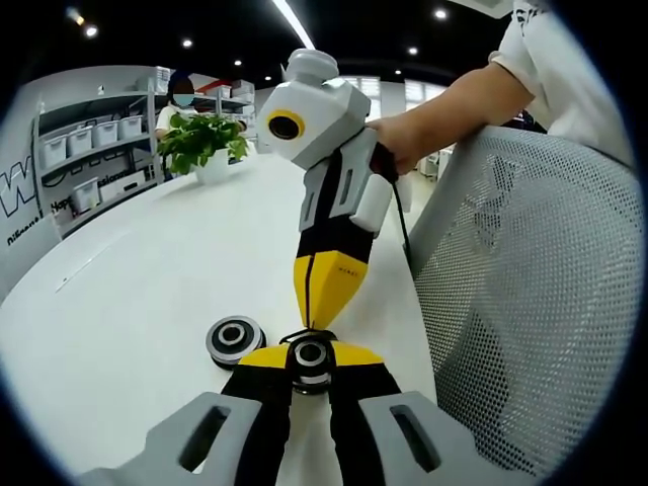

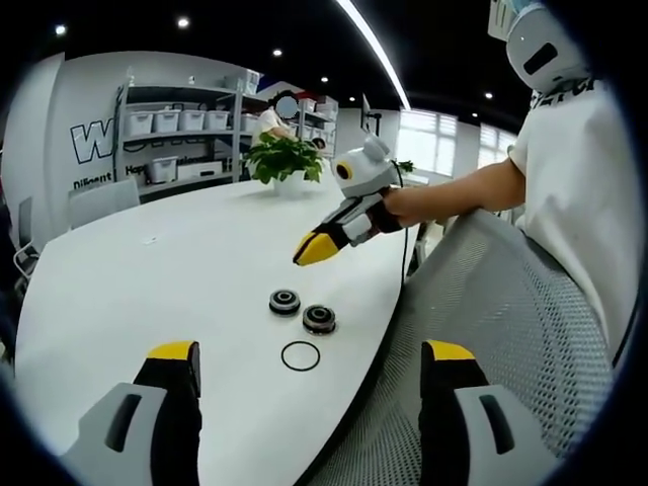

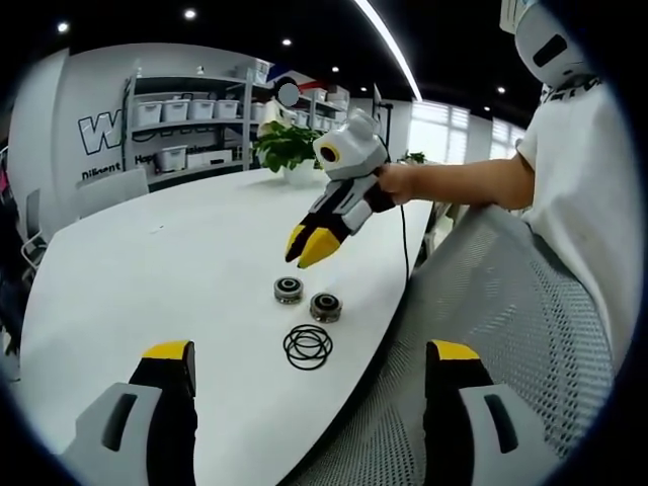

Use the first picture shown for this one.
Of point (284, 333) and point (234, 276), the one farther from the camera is point (234, 276).
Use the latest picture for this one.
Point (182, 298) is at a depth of 0.266m.
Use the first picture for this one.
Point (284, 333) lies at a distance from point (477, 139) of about 0.289m.
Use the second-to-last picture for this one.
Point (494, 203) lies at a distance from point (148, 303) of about 0.591m.
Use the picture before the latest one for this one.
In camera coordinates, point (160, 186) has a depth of 1.710m.
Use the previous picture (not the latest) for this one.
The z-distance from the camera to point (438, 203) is 0.288m.
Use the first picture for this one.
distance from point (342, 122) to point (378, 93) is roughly 5.962m
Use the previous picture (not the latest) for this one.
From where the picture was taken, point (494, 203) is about 0.263m away.
